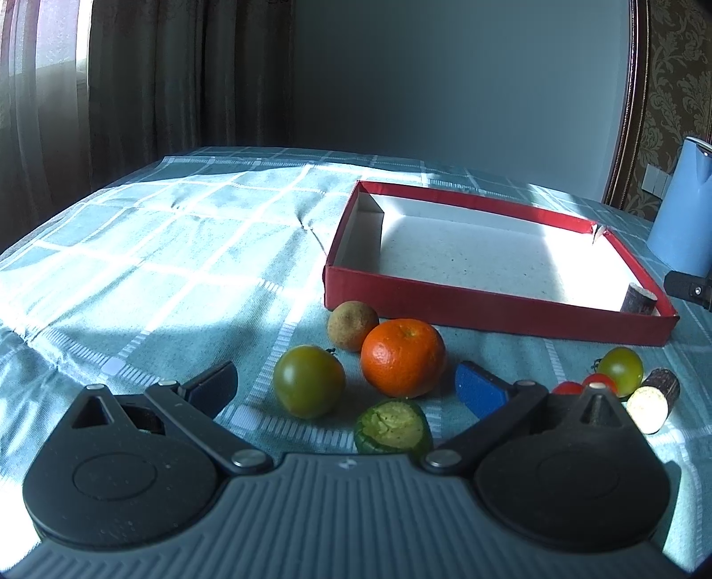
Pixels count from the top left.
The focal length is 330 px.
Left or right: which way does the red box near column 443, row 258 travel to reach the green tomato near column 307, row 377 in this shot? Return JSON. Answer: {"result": "left"}
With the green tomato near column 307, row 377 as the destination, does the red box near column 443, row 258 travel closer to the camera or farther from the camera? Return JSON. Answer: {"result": "closer"}
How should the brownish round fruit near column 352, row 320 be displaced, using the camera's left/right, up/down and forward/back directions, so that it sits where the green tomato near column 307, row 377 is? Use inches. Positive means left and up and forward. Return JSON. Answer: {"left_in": 0.8, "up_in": -0.8, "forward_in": -1.6}
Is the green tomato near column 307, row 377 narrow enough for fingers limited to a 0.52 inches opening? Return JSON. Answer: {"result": false}
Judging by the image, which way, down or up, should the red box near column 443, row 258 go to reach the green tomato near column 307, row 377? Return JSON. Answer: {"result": "down"}
